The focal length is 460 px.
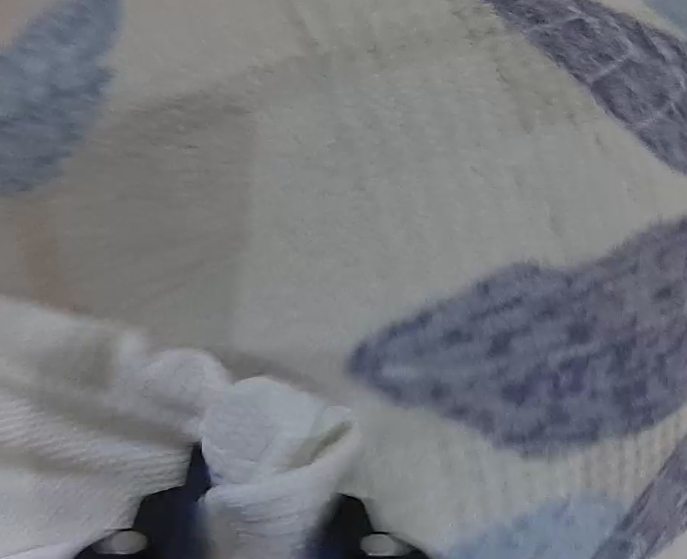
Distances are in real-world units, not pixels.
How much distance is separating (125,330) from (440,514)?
10.8 cm

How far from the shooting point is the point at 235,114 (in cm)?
11.6

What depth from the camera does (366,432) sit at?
0.399 feet

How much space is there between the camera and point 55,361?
103 millimetres

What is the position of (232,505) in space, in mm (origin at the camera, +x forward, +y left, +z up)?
(87, 23, -48)

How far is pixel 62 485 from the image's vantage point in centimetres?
9.8

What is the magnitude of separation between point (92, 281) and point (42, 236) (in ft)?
0.069

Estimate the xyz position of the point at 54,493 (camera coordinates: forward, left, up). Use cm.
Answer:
(9.8, 7.9, -5.9)

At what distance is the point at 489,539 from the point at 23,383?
0.500ft

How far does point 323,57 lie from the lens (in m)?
0.120

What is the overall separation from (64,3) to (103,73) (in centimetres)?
3.5

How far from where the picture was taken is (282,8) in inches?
4.63

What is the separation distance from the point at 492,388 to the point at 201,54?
0.127 m

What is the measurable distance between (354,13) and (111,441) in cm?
14.1

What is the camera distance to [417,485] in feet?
0.406

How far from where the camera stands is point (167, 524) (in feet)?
0.235

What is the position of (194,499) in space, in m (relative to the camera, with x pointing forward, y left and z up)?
(0.081, 0.029, -0.044)

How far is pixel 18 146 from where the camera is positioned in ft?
0.348
